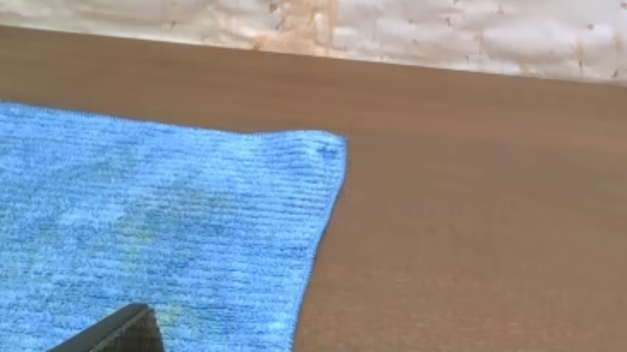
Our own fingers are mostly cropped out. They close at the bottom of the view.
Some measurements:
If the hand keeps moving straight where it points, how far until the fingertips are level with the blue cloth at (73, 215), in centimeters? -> Close to 21.3 centimeters.
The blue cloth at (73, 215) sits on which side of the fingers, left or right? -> The answer is left.
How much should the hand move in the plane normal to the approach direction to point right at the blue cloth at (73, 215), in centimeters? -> Move the gripper 22.4 centimeters to the left and 13.4 centimeters down.
